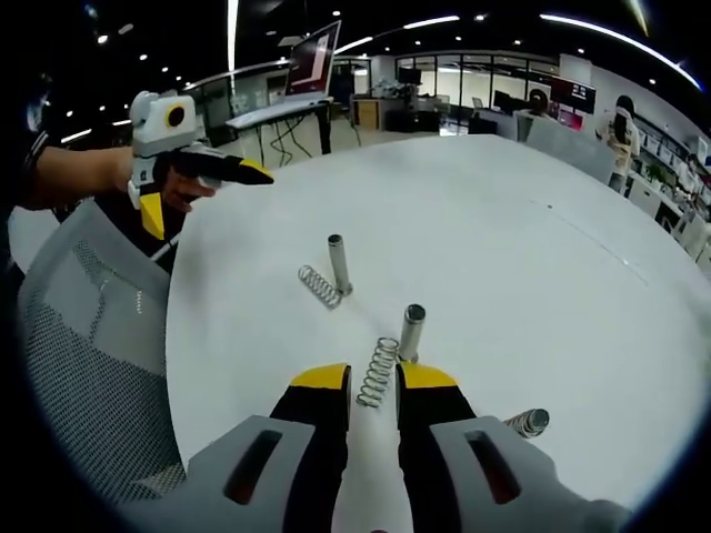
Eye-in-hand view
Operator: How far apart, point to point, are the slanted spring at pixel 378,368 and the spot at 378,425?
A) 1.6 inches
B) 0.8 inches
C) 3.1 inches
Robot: A) 1.6 inches
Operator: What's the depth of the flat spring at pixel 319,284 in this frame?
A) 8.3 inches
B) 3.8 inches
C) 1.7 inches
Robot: A) 8.3 inches
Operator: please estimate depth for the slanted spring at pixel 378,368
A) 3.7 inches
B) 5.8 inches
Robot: B) 5.8 inches
